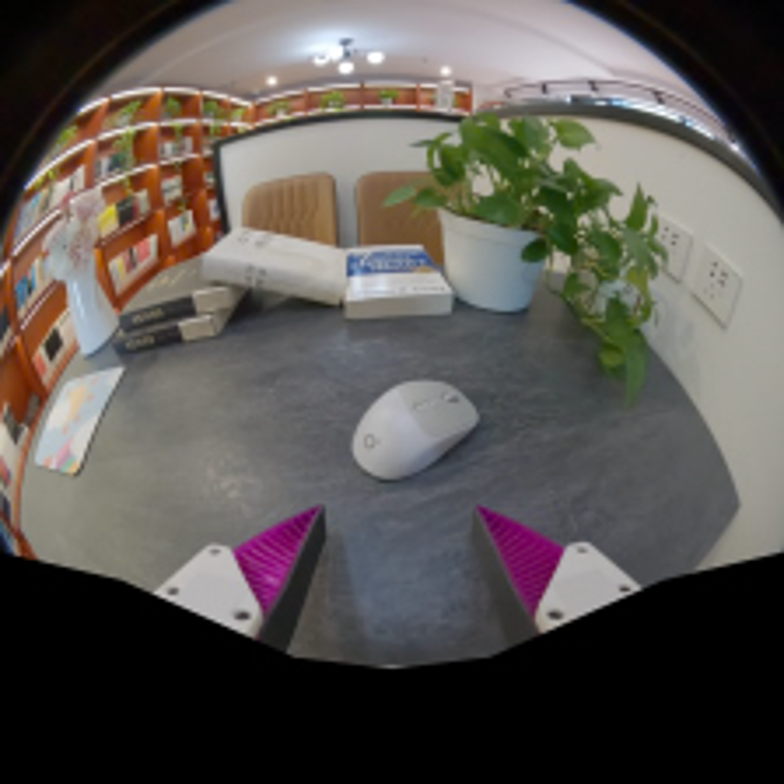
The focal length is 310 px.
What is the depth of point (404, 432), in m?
0.216
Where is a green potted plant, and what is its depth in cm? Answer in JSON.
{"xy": [505, 208], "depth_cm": 24.2}
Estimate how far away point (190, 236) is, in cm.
217.8
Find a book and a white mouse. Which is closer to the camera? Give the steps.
Book: at (386, 281), depth ≈ 40.2 cm
White mouse: at (411, 421), depth ≈ 21.8 cm
Compare the depths: 21.8 < 40.2
Closer to the camera: white mouse
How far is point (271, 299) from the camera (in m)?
0.439
